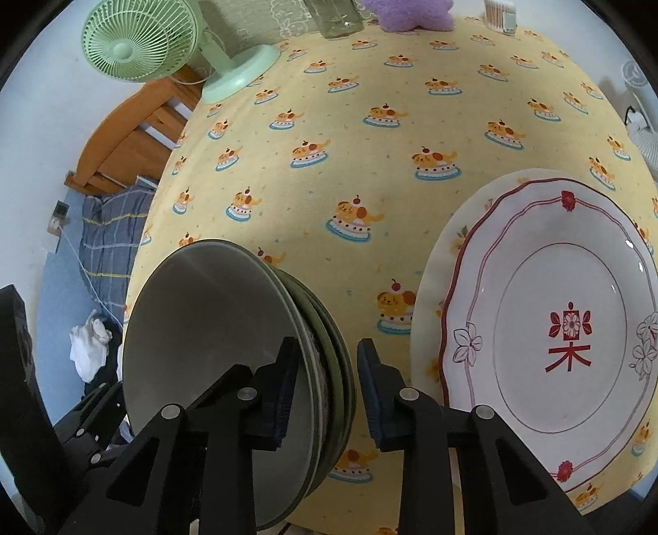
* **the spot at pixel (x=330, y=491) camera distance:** 143 mm
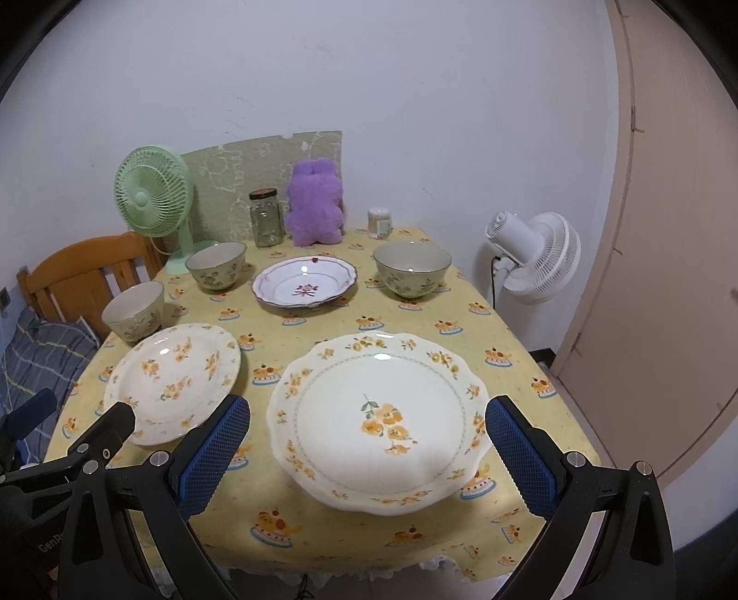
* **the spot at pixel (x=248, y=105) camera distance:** 527 mm
